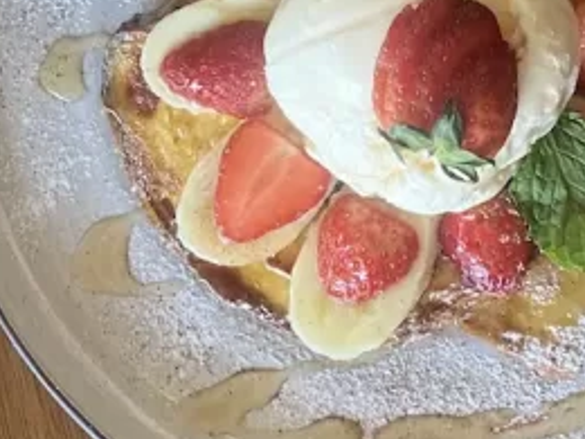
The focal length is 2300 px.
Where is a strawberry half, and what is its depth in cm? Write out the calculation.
Position in the image: (446, 73)
Opposite edges: (403, 7), (498, 151)
Size in pixels = √((498 - 403)² + (151 - 7)²) = 173 px
Physical size ≈ 4.3 cm
Distance from the camera = focal length · physical size / size in pixels = 2300 · 4.3 / 173 = 57.2 cm
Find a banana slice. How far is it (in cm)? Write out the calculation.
Position in the image: (354, 318)
Opposite edges: (293, 332), (437, 251)
Size in pixels = √((437 - 293)² + (332 - 251)²) = 165 px
Physical size ≈ 4.4 cm
Distance from the camera = focal length · physical size / size in pixels = 2300 · 4.4 / 165 = 61.3 cm
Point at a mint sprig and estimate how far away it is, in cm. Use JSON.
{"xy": [577, 201], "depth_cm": 59.9}
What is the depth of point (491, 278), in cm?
61.2
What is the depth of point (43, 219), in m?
0.644
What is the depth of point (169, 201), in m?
0.645
